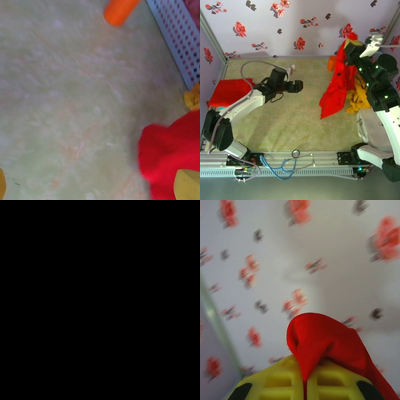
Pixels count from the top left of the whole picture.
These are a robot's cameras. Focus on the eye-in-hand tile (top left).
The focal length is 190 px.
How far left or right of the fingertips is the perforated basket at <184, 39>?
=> 21.0 cm right, roughly.
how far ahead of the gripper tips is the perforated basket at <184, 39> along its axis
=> About 38.3 cm, forward only.
